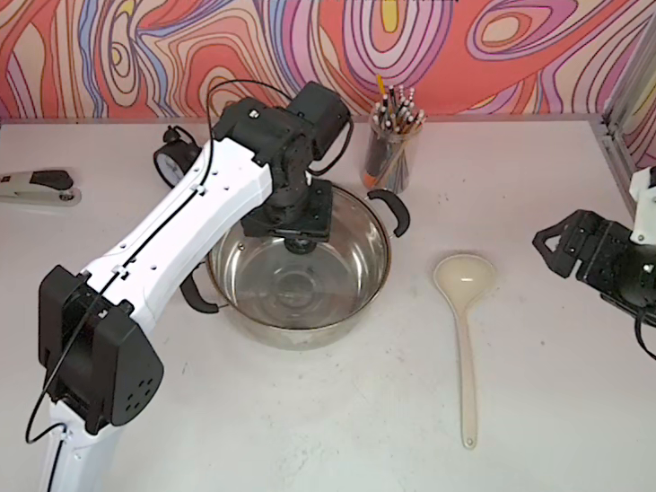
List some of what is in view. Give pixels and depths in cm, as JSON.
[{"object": "clear pencil cup", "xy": [397, 114], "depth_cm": 100.6}, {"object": "black silver stapler", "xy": [34, 185], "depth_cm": 108.4}]
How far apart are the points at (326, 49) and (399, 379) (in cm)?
56.9
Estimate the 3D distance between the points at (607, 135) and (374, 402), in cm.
72.5
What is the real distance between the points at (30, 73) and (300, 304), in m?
0.638
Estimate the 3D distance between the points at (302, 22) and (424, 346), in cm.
55.7
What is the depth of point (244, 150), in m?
0.586
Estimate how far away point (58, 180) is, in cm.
106.4
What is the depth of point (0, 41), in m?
1.126
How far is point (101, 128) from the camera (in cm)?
125.9
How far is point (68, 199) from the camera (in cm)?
110.8
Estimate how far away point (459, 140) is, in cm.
122.6
